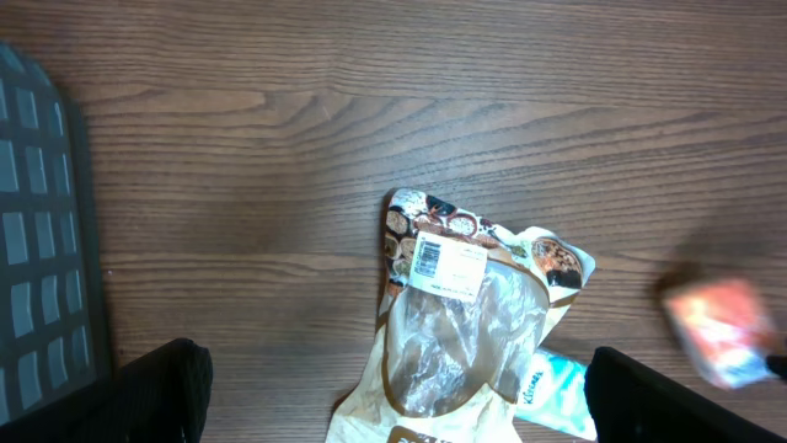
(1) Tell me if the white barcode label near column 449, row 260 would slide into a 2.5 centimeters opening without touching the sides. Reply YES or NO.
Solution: NO
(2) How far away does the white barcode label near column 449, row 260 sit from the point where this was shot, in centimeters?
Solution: Roughly 27.0 centimeters from the viewpoint.
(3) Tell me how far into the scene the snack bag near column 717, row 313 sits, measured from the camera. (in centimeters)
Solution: Around 30.2 centimeters.
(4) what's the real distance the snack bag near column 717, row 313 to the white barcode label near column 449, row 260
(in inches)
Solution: ~8.5 inches
